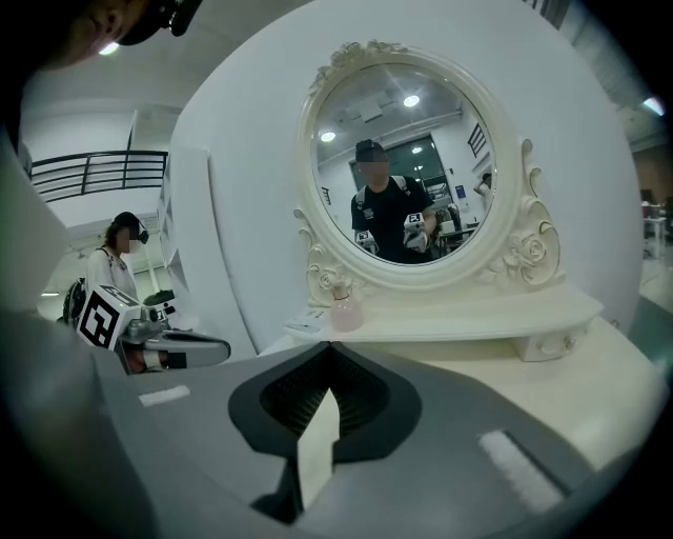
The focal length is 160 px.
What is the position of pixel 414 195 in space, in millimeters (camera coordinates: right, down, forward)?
(183, -165, 329)

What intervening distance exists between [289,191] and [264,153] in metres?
0.229

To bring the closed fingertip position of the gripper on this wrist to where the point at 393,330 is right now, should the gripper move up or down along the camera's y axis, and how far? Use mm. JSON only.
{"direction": "down", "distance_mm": 75}

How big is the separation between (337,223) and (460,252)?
0.310 meters

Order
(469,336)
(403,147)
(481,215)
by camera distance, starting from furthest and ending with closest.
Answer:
(403,147)
(481,215)
(469,336)

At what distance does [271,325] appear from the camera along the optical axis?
0.731 metres

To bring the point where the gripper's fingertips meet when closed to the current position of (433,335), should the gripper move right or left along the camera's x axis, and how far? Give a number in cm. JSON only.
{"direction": "right", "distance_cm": 18.0}

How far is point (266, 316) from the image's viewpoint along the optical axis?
73.6 cm

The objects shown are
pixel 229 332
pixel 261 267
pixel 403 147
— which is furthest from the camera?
pixel 229 332

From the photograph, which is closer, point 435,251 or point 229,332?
point 435,251

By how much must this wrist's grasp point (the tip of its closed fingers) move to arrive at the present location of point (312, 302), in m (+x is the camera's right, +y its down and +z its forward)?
(-0.067, 0.063, 0.394)

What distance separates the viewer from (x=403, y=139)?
30.2 cm

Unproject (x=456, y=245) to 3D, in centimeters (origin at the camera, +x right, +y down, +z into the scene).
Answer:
(27.3, -4.6, 30.7)

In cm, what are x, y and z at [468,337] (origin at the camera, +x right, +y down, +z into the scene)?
(22.0, 11.8, 20.6)

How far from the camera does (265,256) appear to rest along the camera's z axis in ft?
2.051

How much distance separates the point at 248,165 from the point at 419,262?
75.1 cm

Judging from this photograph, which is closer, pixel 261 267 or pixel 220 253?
pixel 261 267

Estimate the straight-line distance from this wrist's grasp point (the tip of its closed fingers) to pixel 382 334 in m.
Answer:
0.227

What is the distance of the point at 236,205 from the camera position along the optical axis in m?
0.678

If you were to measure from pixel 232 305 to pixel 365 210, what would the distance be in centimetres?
91.3

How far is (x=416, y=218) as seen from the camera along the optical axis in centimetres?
34.0

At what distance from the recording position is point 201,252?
72.7cm

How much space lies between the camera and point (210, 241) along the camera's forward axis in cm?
78.2

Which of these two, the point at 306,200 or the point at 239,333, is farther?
the point at 239,333

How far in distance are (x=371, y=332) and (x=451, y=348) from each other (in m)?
0.193

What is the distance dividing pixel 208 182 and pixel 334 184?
3.060 feet

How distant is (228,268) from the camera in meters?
0.849
